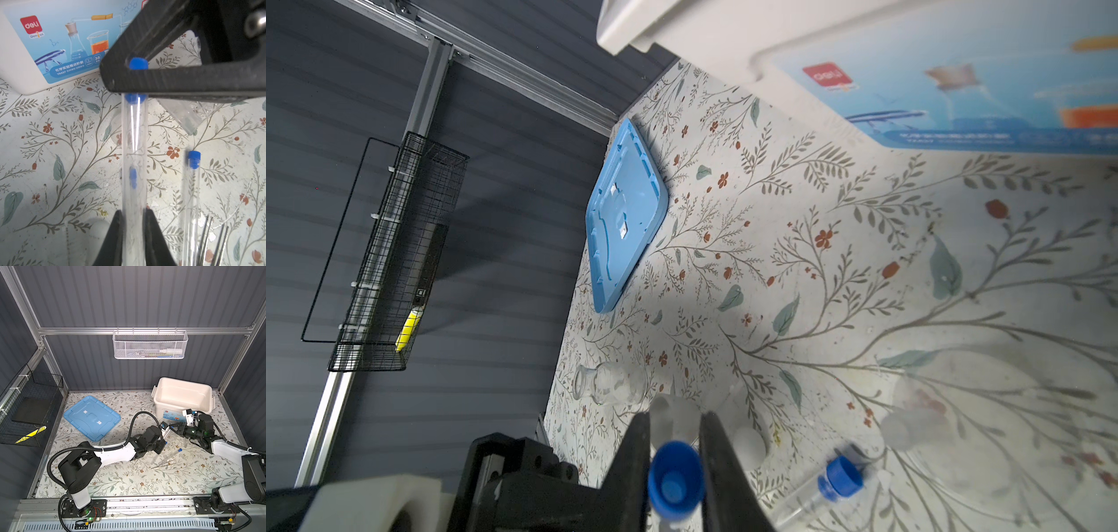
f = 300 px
How far is the spot at pixel (483, 112) from where the picture was taken? Approximately 67.4 cm.
Which is more close to camera, the spot at pixel (408, 338) or the spot at pixel (488, 326)? The spot at pixel (408, 338), by the look of it.
Next: the spot at pixel (585, 28) or the spot at pixel (762, 130), which is closer to the camera? Pretty sure it's the spot at pixel (762, 130).
How far does the camera sit from the spot at pixel (499, 185)? The spot at pixel (499, 185) sits about 69.3 cm away.
how far is it the spot at pixel (762, 130) to the spot at pixel (585, 28) Just about 45.5 cm.
Depth reading at the spot at pixel (825, 54)? Its depth is about 10.5 cm.
how far between the spot at pixel (488, 326) and the spot at pixel (483, 112) Around 45.4 cm.
